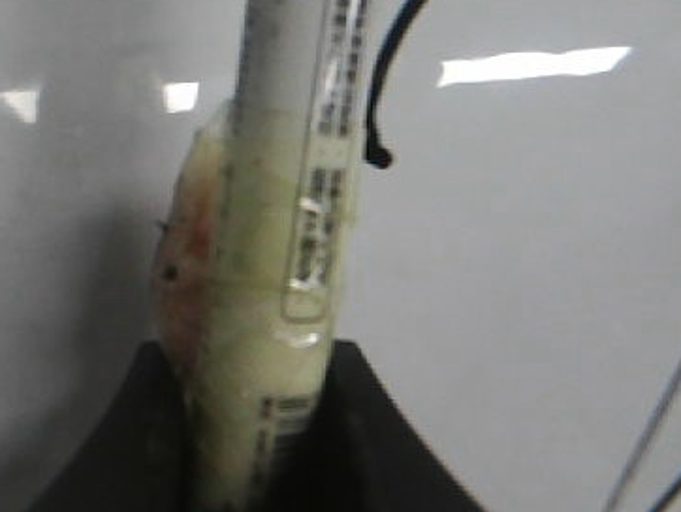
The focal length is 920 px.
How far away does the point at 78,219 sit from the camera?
0.137m

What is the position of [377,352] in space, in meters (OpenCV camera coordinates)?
(0.007, 0.018, 0.175)

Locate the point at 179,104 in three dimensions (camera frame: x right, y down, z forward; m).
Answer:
(-0.025, -0.024, 0.142)

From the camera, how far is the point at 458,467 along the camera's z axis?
0.192 metres

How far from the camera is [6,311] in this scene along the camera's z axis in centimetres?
13.5

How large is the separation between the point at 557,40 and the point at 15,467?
124 millimetres

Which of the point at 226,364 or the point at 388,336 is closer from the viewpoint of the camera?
the point at 226,364

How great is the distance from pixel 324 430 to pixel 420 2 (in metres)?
0.092

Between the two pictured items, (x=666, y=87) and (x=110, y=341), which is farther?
(x=666, y=87)

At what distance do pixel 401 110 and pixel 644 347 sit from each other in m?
0.085

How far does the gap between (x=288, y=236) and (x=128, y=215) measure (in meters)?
0.062

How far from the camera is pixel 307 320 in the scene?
8.9 centimetres

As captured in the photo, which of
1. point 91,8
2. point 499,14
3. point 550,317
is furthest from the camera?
point 550,317

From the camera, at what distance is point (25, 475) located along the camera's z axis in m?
0.142

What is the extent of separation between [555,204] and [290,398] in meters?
0.113

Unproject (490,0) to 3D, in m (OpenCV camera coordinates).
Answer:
(0.028, -0.047, 0.171)

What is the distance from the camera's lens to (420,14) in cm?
16.3

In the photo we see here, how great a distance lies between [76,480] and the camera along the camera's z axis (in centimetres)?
8.2

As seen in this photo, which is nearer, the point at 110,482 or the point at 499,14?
the point at 110,482

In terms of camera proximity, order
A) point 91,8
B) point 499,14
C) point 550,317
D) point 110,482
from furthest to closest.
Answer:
point 550,317
point 499,14
point 91,8
point 110,482

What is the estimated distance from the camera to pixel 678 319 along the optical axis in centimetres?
21.7

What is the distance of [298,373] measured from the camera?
0.090m
